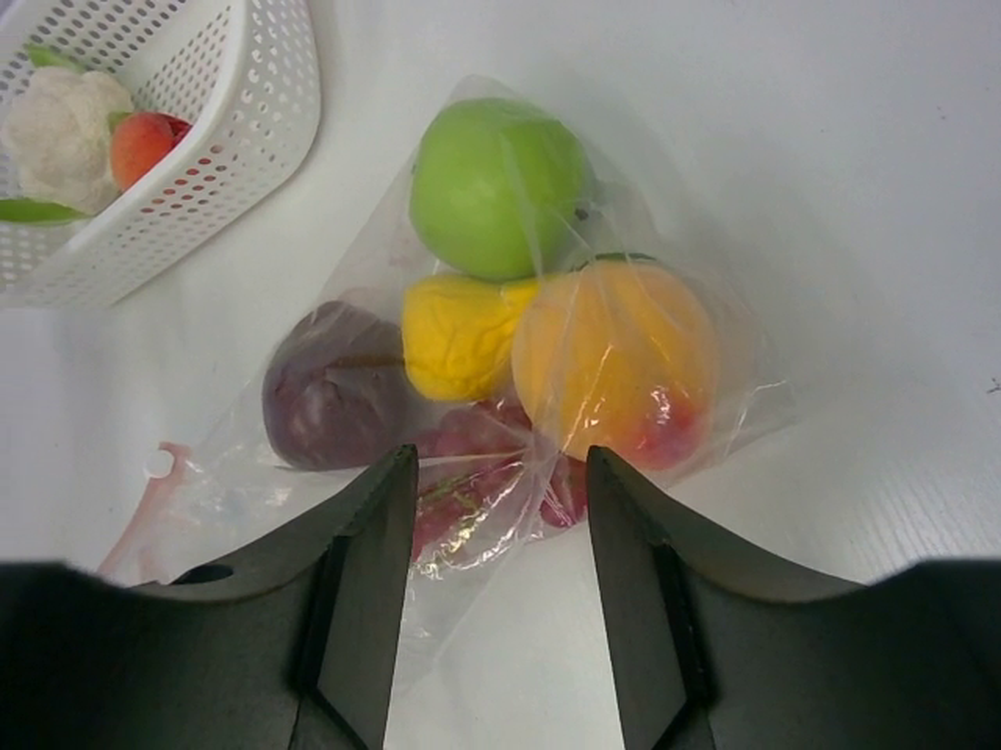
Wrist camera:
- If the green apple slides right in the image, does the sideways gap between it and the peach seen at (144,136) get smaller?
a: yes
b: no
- b
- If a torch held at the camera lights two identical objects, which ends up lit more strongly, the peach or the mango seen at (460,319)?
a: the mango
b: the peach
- a
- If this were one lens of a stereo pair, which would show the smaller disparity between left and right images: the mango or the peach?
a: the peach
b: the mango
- a
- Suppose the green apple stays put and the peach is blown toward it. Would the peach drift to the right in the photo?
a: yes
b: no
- a
